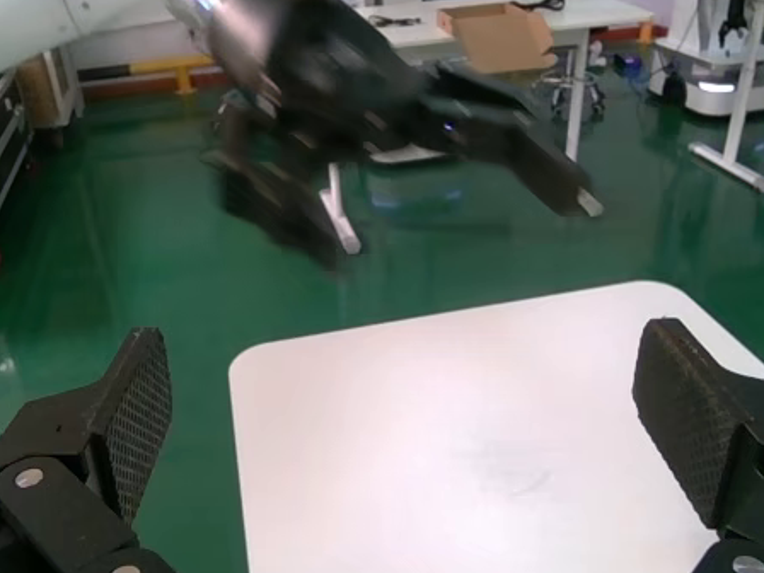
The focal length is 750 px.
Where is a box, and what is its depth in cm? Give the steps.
Location: (502, 33)
Opposite edges: (459, 42), (551, 33)
Size in the image = sqrt((551 - 459)**2 + (42 - 33)**2) = 92 px
Actual size ~ 28.6 cm
Distance = focal length * actual size / size in the image = 750 * 28.6 / 92 = 233.2 cm
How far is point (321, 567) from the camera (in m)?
0.634
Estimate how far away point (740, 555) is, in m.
0.082
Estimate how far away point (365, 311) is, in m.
2.301
